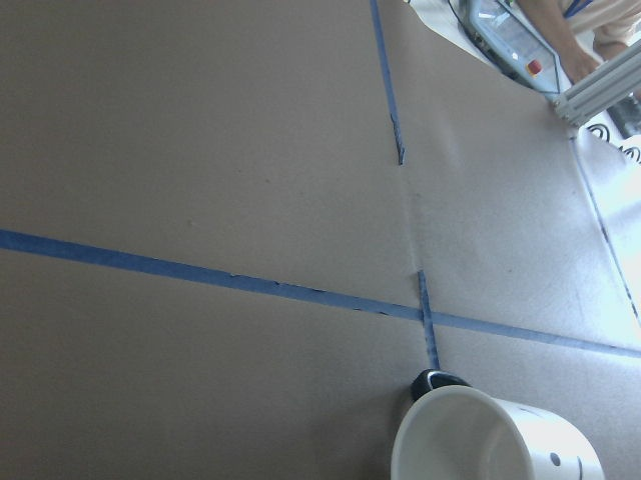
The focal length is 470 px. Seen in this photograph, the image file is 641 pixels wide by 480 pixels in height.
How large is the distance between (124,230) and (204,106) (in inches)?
4.58

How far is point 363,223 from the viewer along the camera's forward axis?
0.37 meters

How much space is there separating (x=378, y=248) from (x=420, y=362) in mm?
91

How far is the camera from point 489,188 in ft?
1.68

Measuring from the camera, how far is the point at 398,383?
1.049 ft

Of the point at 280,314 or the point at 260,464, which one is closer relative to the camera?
the point at 260,464

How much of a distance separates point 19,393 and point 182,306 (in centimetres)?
8.3

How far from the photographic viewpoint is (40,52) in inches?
10.64

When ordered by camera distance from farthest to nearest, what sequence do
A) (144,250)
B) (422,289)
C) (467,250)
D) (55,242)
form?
(467,250) > (422,289) > (144,250) > (55,242)

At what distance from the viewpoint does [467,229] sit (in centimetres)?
45.1

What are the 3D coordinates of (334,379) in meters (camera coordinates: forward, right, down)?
(0.291, 0.008, 0.085)

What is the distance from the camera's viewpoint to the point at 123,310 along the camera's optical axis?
0.774ft

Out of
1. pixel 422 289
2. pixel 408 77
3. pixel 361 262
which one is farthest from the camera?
pixel 408 77

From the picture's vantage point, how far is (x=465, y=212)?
46.2cm

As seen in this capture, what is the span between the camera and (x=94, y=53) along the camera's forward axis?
0.957ft

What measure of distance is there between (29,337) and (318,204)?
0.20m

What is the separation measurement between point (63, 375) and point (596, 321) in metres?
0.53

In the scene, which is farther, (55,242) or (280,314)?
(280,314)

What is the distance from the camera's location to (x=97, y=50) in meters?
0.29

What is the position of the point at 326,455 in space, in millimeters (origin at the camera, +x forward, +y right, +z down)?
(266, 3, 122)

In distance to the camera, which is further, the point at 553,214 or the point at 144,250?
the point at 553,214

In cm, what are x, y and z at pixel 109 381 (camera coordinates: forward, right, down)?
(21.8, -9.9, 6.5)

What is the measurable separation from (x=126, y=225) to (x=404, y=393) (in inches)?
8.20
